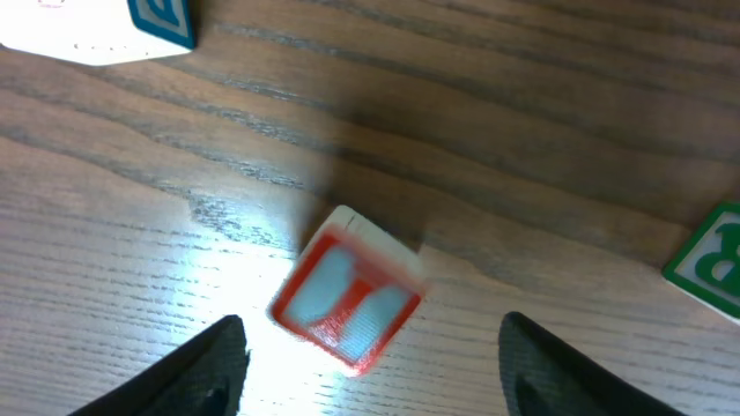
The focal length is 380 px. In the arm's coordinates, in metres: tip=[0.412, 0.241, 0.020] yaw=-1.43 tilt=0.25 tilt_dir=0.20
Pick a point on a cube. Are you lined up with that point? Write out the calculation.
Cube: pixel (350, 295)
Going straight down, the gripper lands at: (365, 343)
Gap right in the image ≈ -0.004 m
Gap up in the image ≈ 0.012 m
Image right, in the arm's axes = (cos(yaw), sin(yaw)) = (cos(-1.43), sin(-1.43)) = (0.140, -0.990)
Image up, in the arm's axes = (-sin(yaw), cos(yaw)) = (0.990, 0.140)
Move = gap right × image right + gap up × image up = -0.004 × (0.140, -0.990) + 0.012 × (0.990, 0.140) = (0.011, 0.006) m
Target = tip + move = (0.412, 0.241) + (0.011, 0.006) = (0.423, 0.247) m
Distance to move = √(0.011² + 0.006²) = 0.013 m
Lined up (within 0.02 m)? 0.013 < 0.02, so yes
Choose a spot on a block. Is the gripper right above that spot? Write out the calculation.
Block: pixel (94, 32)
Going straight down, the gripper lands at: (365, 343)
Gap right in the image ≈ -0.061 m
Gap up in the image ≈ 0.073 m
Image right, in the arm's axes = (cos(yaw), sin(yaw)) = (cos(-1.43), sin(-1.43)) = (0.140, -0.990)
Image up, in the arm's axes = (-sin(yaw), cos(yaw)) = (0.990, 0.140)
Move = gap right × image right + gap up × image up = -0.061 × (0.140, -0.990) + 0.073 × (0.990, 0.140) = (0.064, 0.071) m
Target = tip + move = (0.412, 0.241) + (0.064, 0.071) = (0.476, 0.312) m
Distance to move = √(0.064² + 0.071²) = 0.096 m
Lined up (within 0.02 m)? 0.096 ≥ 0.02, so no
